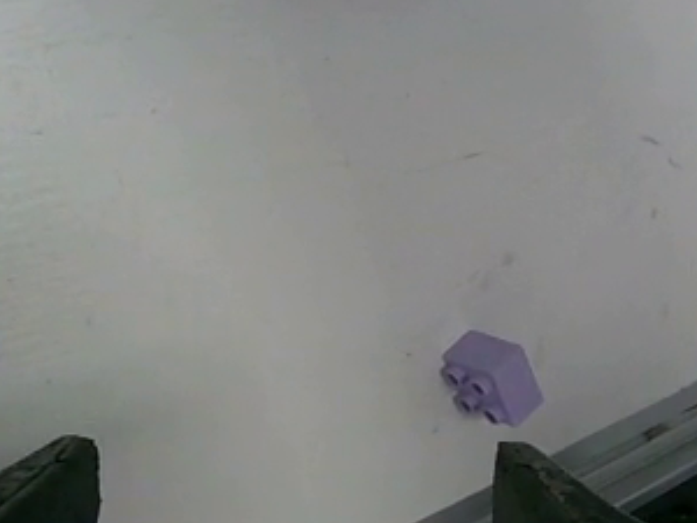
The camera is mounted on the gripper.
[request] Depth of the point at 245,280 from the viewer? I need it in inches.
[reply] 13.1 in.
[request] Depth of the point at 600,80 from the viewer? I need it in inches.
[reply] 16.6 in.
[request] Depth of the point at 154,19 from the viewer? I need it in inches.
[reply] 11.8 in.
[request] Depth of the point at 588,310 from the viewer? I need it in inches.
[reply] 17.5 in.
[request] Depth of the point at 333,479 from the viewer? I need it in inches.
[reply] 14.6 in.
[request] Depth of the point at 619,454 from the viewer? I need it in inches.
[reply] 18.9 in.
